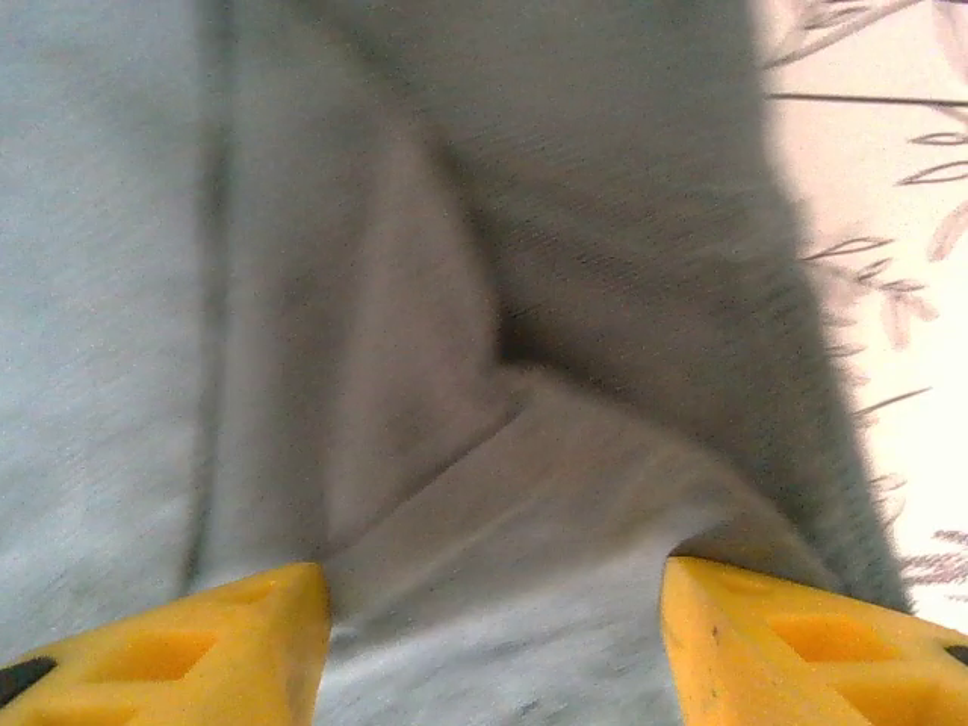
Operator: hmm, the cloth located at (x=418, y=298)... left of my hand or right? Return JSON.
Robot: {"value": "left"}
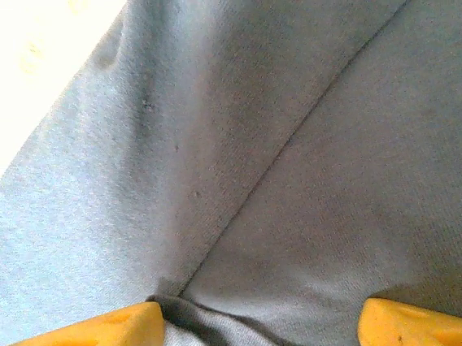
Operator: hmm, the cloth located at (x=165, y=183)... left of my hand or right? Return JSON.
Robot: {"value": "left"}
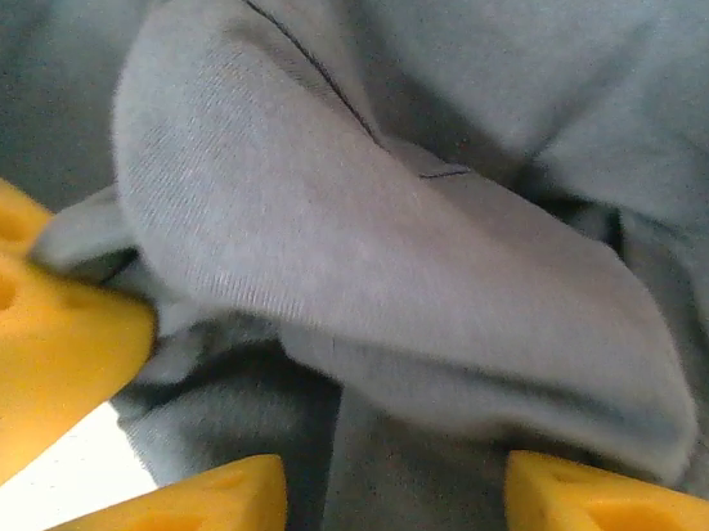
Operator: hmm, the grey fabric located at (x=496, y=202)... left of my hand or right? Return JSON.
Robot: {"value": "right"}
